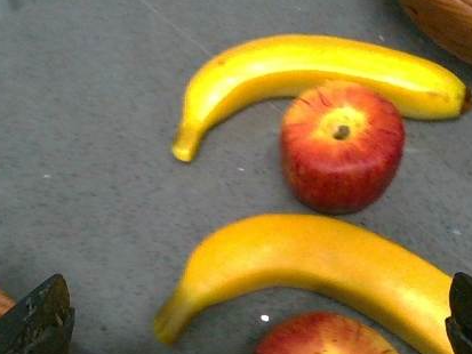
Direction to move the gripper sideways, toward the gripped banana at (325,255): right.
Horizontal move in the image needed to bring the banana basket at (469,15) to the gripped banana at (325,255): left.
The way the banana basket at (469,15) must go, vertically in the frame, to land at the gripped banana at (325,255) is down.
